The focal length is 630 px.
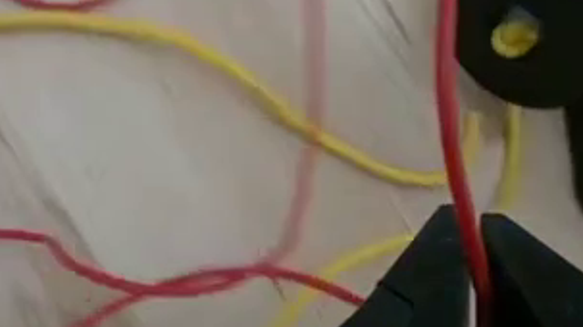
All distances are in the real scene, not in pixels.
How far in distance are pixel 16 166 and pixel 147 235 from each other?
3.9 cm

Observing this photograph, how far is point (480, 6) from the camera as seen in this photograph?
21.8cm

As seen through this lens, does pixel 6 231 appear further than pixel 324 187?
No

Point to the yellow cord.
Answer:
(87, 25)

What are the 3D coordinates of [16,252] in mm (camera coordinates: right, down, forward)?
(-70, 23, 180)

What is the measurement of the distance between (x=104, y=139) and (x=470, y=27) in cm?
13.2

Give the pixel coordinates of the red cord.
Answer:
[468,212]

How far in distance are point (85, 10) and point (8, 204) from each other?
61 millimetres

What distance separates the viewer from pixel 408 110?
0.230 meters

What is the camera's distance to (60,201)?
18.7 cm

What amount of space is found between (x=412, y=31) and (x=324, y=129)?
5.8 centimetres

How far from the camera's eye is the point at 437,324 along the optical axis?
6.5 cm

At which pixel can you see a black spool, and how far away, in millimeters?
(545, 8), 202 millimeters

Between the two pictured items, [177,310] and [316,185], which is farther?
[316,185]

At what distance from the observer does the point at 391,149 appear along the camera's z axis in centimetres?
22.4

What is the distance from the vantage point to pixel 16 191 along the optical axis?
0.184 metres

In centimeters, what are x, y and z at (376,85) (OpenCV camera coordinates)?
(3.2, -2.9, 22.8)

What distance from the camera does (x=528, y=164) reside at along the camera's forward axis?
0.796 ft

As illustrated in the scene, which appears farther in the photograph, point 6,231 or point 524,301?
point 6,231

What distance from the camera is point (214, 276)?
19.4cm
